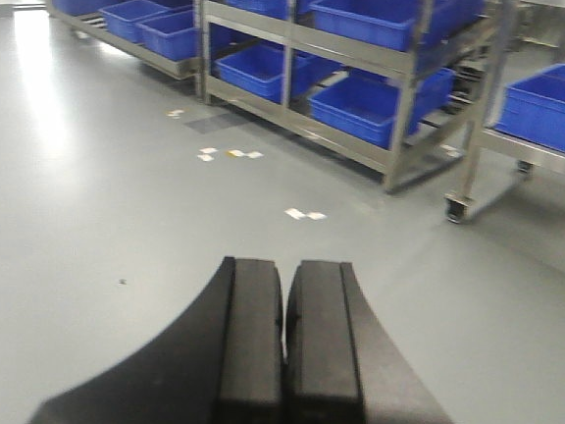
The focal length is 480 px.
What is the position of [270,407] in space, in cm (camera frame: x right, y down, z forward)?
(-0.2, 3.1, 7.9)

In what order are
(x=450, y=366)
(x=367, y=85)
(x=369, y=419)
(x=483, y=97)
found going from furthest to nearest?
(x=367, y=85) → (x=483, y=97) → (x=450, y=366) → (x=369, y=419)

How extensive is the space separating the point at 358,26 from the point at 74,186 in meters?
1.283

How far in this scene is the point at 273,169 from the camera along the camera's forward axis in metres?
2.162

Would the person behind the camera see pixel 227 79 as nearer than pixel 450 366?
No

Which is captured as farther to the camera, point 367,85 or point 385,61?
point 367,85

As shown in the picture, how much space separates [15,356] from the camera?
1224mm

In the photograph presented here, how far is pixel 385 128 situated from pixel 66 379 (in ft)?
4.661

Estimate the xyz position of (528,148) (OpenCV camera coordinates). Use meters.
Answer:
(0.799, -0.207, 1.605)

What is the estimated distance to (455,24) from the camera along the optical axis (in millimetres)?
1914

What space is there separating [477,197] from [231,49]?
5.078 ft

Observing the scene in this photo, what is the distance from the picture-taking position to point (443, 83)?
2.186 meters

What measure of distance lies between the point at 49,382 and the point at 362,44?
1.524 m

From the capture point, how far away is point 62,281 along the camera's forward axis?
146.3 cm

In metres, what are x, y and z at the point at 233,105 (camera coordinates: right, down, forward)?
(-0.287, -0.626, 2.822)

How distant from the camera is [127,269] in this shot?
5.017ft

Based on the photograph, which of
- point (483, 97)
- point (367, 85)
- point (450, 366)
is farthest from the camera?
point (367, 85)

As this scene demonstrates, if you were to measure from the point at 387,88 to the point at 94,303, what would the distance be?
1526mm

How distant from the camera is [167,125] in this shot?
249.7cm

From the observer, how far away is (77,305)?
1384 millimetres

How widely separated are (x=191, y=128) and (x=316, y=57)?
729 millimetres

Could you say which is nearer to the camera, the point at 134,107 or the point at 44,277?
the point at 44,277

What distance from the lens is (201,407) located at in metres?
0.071
